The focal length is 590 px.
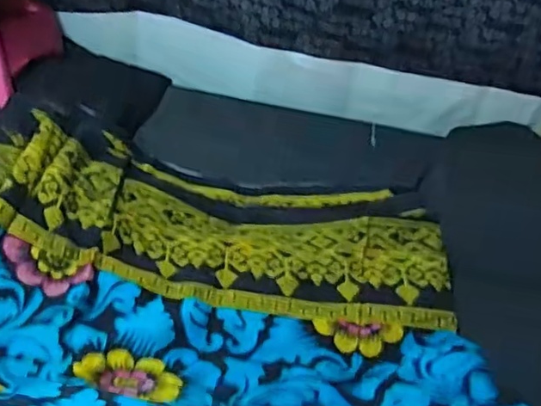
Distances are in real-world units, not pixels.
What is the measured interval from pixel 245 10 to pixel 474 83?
0.393 meters

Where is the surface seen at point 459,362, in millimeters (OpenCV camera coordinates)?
(163, 140, 516)

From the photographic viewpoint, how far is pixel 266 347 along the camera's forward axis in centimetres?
55.6

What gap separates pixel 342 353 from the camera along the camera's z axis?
56.6 centimetres

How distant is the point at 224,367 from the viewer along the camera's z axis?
1.653 feet

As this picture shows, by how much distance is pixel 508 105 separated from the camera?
0.993 meters

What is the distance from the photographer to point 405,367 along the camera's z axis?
1.761ft

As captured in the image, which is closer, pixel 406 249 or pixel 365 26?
pixel 406 249

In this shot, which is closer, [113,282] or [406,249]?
[113,282]

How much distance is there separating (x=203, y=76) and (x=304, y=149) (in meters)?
0.301

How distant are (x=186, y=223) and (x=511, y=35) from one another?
0.601 meters

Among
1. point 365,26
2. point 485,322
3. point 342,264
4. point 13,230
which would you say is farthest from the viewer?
point 365,26

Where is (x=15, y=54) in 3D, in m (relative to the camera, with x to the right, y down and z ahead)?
(-0.313, -0.181, 0.714)

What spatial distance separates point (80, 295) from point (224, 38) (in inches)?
24.11

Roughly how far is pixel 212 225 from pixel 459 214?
31.3cm

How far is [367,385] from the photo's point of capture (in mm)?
523

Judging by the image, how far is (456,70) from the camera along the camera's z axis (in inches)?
38.17

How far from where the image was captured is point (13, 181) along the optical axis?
542 mm

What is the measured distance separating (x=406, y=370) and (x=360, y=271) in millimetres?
125

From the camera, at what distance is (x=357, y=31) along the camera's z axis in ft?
3.014

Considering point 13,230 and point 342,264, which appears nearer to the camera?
point 13,230

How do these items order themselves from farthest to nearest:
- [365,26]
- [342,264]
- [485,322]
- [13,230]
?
[365,26] > [485,322] > [342,264] > [13,230]

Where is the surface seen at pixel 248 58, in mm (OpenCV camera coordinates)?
(-41, -244, 1016)
